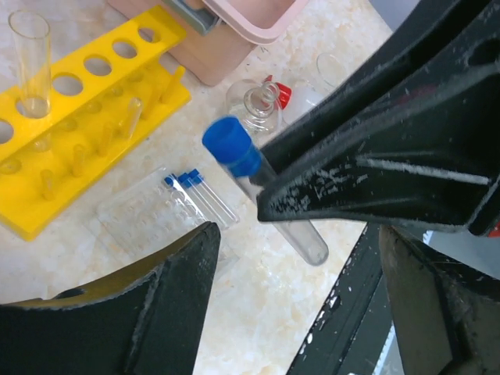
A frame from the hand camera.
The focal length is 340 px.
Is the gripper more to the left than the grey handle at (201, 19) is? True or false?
False

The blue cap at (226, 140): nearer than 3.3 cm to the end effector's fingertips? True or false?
False

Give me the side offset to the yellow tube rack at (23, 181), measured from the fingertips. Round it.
10 in to the left

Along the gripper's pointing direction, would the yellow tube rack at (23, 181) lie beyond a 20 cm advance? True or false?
False

